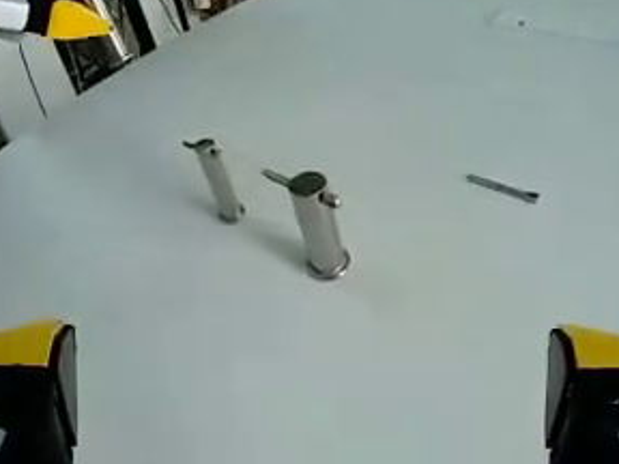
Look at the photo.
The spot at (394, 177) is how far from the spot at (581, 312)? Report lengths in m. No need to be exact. 0.16 m
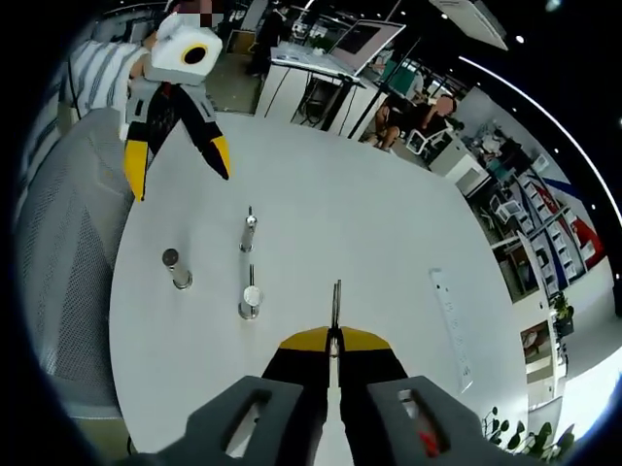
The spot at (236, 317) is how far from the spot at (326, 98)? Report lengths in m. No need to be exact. 2.67 m
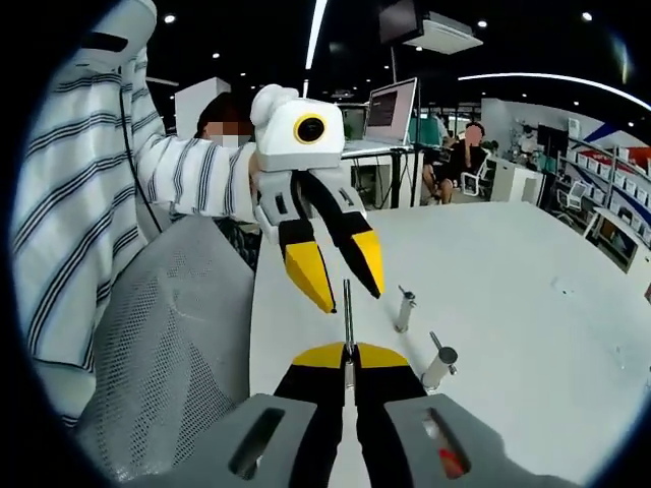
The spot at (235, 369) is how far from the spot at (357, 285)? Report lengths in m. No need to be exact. 0.23 m
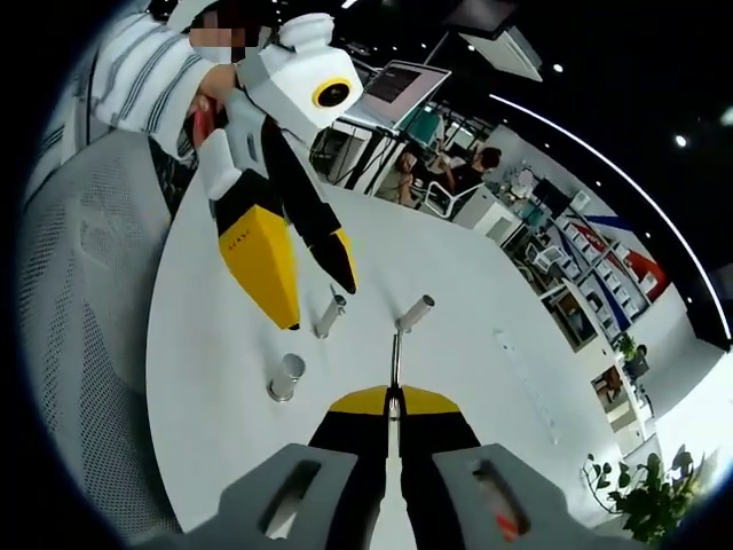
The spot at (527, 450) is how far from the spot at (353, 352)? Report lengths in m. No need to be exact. 0.35 m
